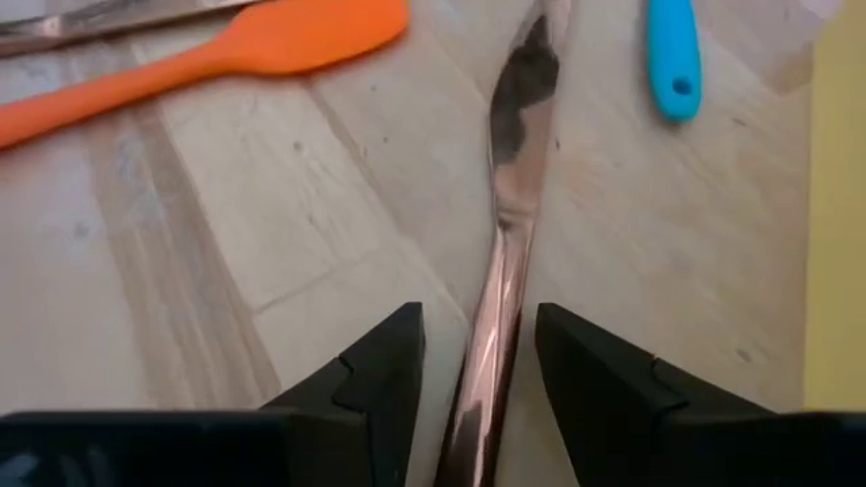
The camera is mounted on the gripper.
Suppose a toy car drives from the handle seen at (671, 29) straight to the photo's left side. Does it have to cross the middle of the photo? yes
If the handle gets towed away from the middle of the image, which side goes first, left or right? right
